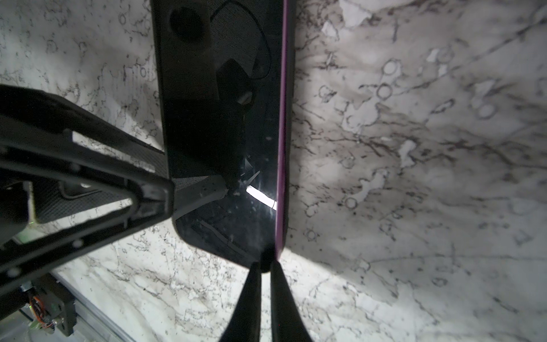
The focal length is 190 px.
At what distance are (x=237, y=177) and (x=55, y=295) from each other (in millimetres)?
317

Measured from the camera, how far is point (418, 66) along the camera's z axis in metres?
0.071

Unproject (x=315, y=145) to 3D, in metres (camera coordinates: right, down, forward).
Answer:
(0.024, -0.009, 0.091)

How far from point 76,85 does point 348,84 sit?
19.5cm

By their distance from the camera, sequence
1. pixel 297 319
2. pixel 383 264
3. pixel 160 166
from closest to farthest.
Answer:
pixel 297 319
pixel 383 264
pixel 160 166

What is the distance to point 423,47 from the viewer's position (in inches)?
2.73

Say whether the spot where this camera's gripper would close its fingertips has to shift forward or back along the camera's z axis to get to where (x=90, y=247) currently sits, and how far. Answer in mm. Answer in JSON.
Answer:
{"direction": "back", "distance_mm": 24}

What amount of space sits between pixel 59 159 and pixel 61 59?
0.145m

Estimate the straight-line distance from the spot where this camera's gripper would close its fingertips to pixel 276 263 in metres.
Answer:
0.011

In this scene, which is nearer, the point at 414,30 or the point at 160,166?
the point at 414,30

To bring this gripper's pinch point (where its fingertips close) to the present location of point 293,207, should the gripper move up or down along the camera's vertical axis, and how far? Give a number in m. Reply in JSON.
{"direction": "up", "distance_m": 0.029}

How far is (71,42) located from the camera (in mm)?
139

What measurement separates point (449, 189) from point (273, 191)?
0.234 feet

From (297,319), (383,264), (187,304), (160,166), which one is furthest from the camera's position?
(187,304)

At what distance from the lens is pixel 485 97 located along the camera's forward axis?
6.6 cm

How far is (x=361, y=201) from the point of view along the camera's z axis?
0.292 ft

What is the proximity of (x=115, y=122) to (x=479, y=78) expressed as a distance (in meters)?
0.199

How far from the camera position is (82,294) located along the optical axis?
23.1 cm

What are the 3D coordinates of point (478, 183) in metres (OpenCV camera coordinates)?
(0.080, 0.007, 0.072)

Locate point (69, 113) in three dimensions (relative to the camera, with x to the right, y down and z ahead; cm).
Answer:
(-10.6, -2.6, 10.3)

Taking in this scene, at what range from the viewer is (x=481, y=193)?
0.072 m

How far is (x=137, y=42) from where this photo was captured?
116 millimetres

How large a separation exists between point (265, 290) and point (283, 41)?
0.426ft

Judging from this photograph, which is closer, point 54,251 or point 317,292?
point 54,251

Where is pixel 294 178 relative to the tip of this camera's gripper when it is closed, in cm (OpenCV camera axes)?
(1.6, -4.4, 0.4)

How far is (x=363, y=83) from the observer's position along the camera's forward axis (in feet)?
0.258

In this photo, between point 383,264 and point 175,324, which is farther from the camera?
point 175,324
